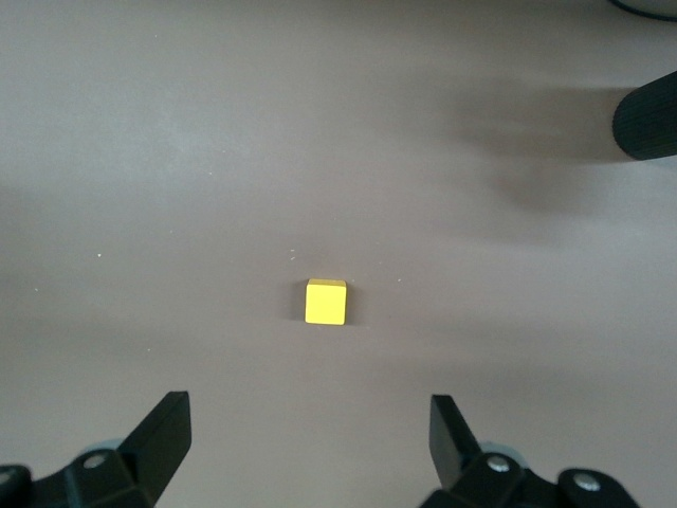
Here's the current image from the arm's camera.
Is distance camera to the point at (344,68) smaller than 700 millimetres? -> yes
I want to know how far the point at (536,393) is from the camera. I need it in mm. A rough figure will do. Just the number. -> 577
Can you tell how far the point at (308,100) is from the camera, in mm? A rough figure will do. Just the number. -> 535
Distance from the point at (87,270) to the point at (347,211), in mm? A rough figure will do. Just the number. -> 369
